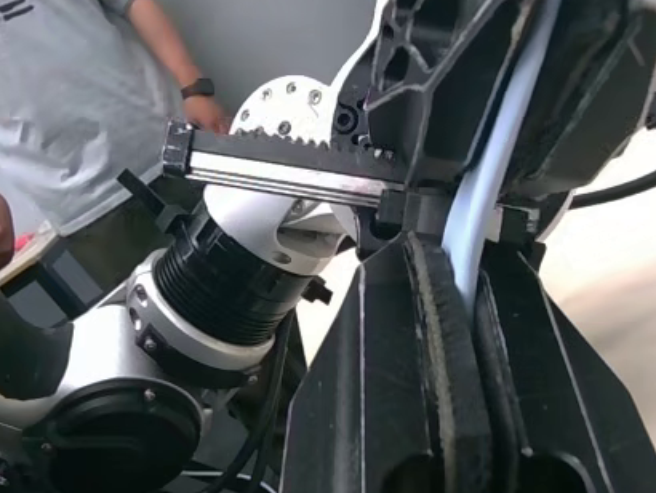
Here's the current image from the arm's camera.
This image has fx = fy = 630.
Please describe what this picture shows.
The picture shows a close view of black gripper jaws with a pale blue strip running along them, white and black robotic arm parts beside them, and a person in a light grey shirt standing in the background.
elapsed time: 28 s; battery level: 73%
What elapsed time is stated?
The stated elapsed time is 28 s.
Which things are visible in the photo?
Black gripper, pale blue strip, robotic arm parts, cables, person, dark wristband or watch
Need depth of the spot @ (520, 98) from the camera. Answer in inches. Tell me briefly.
Maybe 2.7 inches.
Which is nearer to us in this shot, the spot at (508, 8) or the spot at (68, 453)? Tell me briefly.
The spot at (508, 8) is in front.
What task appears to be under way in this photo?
No specific task is evident, although the black gripper jaws appear to be around a pale blue, strip-like object.
